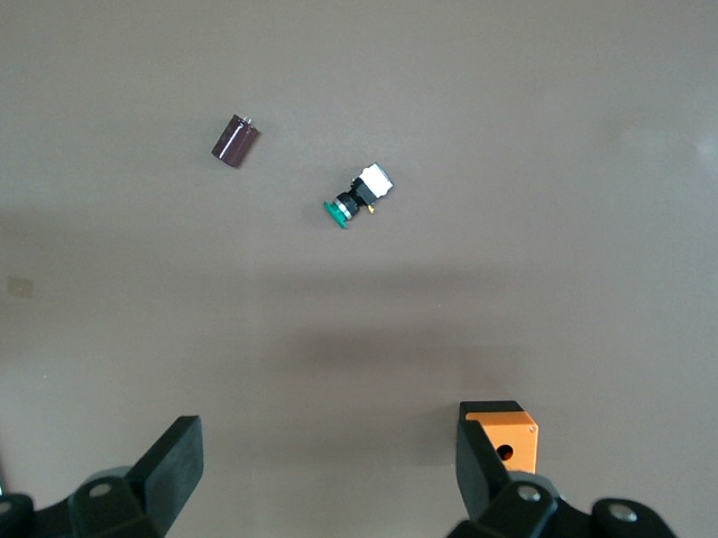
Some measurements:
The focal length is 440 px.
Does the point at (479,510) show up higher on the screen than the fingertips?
no
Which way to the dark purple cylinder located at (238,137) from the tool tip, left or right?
left
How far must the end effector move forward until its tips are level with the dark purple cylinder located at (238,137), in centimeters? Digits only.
33.9
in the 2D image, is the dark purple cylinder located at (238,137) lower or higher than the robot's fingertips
higher
